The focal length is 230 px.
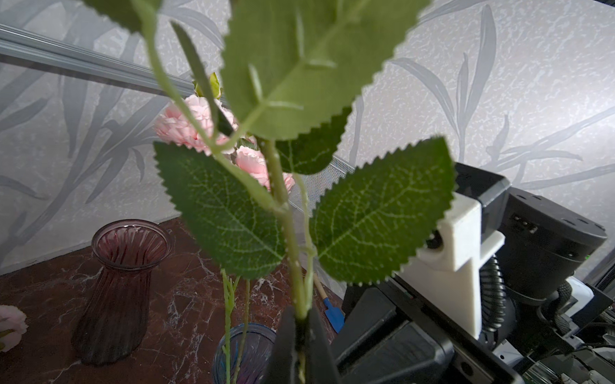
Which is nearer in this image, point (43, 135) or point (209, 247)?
point (209, 247)

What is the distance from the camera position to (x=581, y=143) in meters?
0.565

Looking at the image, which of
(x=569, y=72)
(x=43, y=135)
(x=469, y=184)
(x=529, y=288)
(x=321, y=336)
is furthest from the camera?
(x=569, y=72)

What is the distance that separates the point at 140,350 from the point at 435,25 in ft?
3.184

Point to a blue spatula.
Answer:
[331,313]

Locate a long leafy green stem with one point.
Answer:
(288,238)

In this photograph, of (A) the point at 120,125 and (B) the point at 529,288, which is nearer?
(B) the point at 529,288

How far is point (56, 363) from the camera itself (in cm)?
36.0

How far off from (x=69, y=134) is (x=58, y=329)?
319mm

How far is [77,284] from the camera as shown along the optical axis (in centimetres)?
45.7

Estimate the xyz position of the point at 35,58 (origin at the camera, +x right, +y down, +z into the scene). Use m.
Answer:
(-0.371, -0.170, 0.307)

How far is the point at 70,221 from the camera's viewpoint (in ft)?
1.634

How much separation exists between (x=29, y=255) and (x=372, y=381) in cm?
68.3

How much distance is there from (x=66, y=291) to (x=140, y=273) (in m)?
0.250

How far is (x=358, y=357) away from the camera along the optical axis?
0.417 feet

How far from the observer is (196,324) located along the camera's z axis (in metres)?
0.510

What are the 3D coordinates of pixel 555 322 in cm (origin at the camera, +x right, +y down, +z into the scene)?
(19.2, 9.4, 18.7)

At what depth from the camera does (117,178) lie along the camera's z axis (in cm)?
54.2

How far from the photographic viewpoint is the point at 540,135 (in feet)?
1.932

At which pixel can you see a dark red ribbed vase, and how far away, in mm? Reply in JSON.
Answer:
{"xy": [122, 292], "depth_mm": 340}
